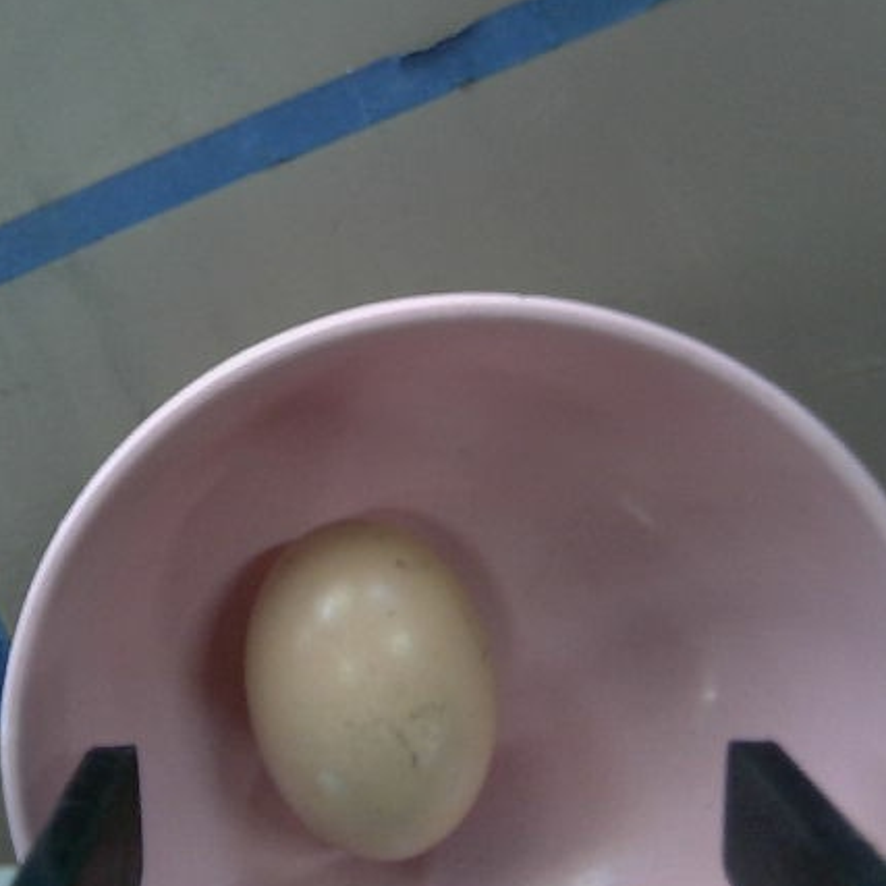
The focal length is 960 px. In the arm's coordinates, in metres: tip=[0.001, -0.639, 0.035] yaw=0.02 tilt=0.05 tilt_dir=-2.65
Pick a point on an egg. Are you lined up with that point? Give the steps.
Egg: at (368, 687)
Spot straight below the gripper: (426, 766)
Error right in the image ≈ -0.010 m
Error up in the image ≈ 0.014 m
Image right, in the arm's axes = (cos(yaw), sin(yaw)) = (cos(0.02), sin(0.02)) = (1.000, 0.020)
Image up, in the arm's axes = (-sin(yaw), cos(yaw)) = (-0.020, 1.000)
Move = error right * image right + error up * image up = -0.010 * (1.000, 0.020) + 0.014 * (-0.020, 1.000) = (-0.010, 0.014) m
Goal = tip + move = (0.001, -0.639) + (-0.010, 0.014) = (-0.009, -0.625) m
Length of the move = sqrt((-0.010)^2 + 0.014^2) = 0.017 m
Lined up (within 0.02 m)? 0.017 < 0.02, so yes
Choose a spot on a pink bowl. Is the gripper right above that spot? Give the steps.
Pink bowl: at (679, 542)
Spot straight below the gripper: (426, 766)
Error right in the image ≈ 0.043 m
Error up in the image ≈ 0.036 m
Image right, in the arm's axes = (cos(yaw), sin(yaw)) = (cos(0.02), sin(0.02)) = (1.000, 0.020)
Image up, in the arm's axes = (-sin(yaw), cos(yaw)) = (-0.020, 1.000)
Move = error right * image right + error up * image up = 0.043 * (1.000, 0.020) + 0.036 * (-0.020, 1.000) = (0.042, 0.037) m
Goal = tip + move = (0.001, -0.639) + (0.042, 0.037) = (0.043, -0.602) m
Length of the move = sqrt(0.042^2 + 0.037^2) = 0.056 m
Lined up (within 0.02 m)? 0.056 >= 0.02, so no
